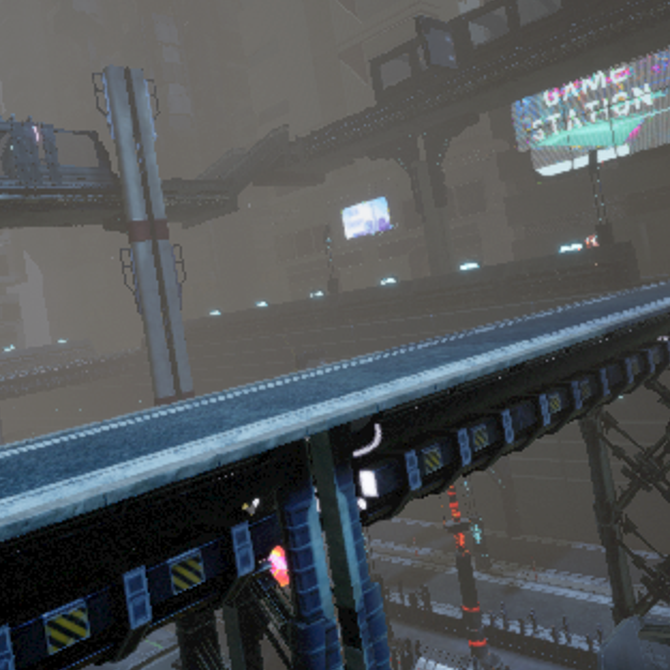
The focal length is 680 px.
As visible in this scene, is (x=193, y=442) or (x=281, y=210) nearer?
(x=193, y=442)

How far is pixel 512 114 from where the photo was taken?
45.2 m

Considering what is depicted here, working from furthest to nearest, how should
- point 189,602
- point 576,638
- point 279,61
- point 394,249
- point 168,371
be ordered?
point 279,61, point 394,249, point 168,371, point 576,638, point 189,602

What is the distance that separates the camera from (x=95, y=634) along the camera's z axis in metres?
6.65

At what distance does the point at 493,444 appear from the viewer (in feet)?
39.2

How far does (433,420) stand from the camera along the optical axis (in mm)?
10213

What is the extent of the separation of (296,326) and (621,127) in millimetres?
23493

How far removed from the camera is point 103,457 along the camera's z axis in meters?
7.74

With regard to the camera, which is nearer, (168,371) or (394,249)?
(168,371)

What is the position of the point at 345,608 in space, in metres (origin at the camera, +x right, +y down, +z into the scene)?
(0.09, 3.46, 9.05)

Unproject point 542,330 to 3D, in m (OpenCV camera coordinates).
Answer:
(4.43, -0.16, 15.37)

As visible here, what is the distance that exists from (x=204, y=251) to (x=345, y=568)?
6990 centimetres

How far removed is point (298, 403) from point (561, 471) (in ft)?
94.5

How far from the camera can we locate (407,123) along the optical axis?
3996 cm

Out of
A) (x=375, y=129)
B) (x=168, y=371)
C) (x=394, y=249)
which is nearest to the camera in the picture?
(x=168, y=371)

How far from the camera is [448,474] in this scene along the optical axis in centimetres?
1100

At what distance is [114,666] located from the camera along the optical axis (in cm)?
2164

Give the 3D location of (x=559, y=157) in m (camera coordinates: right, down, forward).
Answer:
(13.84, -11.27, 43.59)

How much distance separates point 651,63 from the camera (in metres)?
39.4

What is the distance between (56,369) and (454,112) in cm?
3856

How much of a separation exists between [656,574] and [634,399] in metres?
14.3

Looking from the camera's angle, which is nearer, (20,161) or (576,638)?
(576,638)

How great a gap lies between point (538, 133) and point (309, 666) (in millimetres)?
41727
